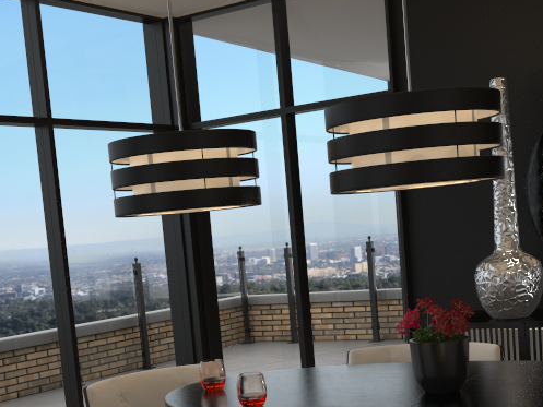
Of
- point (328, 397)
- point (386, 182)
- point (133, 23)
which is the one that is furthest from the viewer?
point (133, 23)

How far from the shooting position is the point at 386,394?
9.97 ft

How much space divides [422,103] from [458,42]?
2853 millimetres

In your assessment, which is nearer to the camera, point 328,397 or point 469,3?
point 328,397

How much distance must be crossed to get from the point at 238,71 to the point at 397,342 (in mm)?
1990

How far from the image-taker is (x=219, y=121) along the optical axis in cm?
633

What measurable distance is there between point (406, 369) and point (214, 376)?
72cm

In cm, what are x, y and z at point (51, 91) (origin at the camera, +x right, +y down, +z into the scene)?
(-125, -63, 563)

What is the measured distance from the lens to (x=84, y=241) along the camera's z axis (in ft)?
18.8

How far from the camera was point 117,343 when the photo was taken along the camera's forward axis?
5.86 m

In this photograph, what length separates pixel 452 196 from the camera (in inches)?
219

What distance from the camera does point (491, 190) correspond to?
5.44 meters

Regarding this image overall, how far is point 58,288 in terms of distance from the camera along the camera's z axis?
550 centimetres

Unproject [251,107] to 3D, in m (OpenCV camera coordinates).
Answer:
(-0.13, -0.60, 6.26)

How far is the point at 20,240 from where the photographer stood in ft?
17.4

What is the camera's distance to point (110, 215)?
5931mm

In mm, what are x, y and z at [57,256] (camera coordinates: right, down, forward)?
(-1225, 305, 5505)

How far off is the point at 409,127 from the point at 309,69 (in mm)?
3277

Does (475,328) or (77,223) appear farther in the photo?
(77,223)

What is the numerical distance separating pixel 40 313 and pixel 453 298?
2355 mm

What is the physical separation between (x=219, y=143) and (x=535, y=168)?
2517 mm

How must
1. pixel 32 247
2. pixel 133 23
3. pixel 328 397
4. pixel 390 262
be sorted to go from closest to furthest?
1. pixel 328 397
2. pixel 32 247
3. pixel 390 262
4. pixel 133 23

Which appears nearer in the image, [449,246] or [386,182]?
[386,182]
